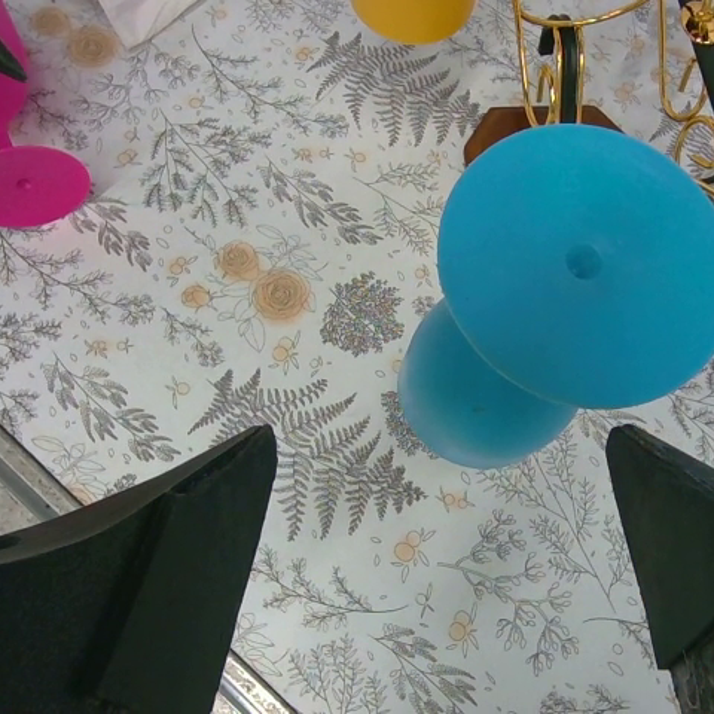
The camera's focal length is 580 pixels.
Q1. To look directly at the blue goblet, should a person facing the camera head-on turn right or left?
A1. Left

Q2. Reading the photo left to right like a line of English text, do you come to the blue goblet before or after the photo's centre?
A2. After

